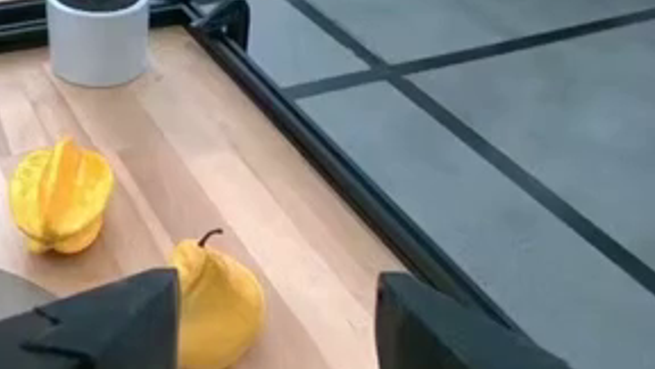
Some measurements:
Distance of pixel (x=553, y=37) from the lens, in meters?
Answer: 3.120
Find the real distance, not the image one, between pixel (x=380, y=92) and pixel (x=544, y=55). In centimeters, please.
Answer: 80.4
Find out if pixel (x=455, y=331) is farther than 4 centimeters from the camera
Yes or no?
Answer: yes
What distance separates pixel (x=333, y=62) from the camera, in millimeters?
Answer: 2647
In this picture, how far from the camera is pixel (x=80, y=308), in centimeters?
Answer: 8.0
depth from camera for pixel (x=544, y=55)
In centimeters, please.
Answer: 297.4
